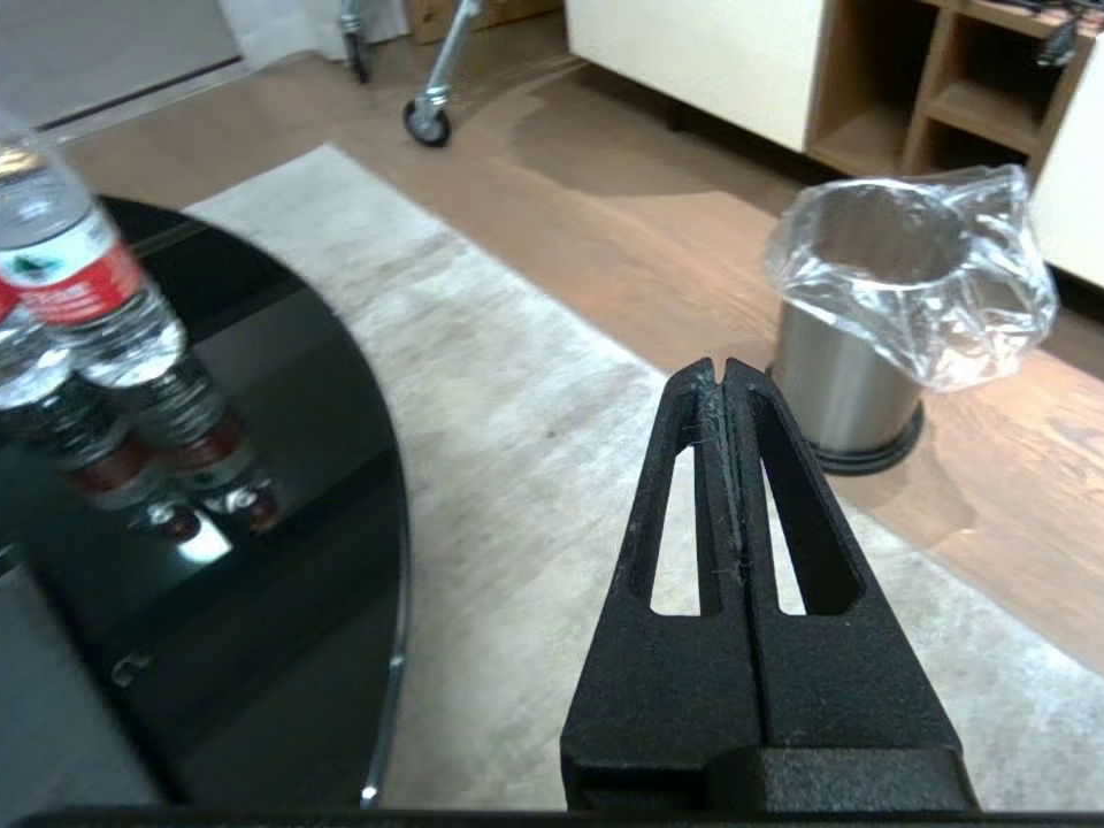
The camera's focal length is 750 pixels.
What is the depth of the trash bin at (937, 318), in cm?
83.4
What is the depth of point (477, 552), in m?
0.94
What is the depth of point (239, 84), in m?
1.80
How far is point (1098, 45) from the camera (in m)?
0.87
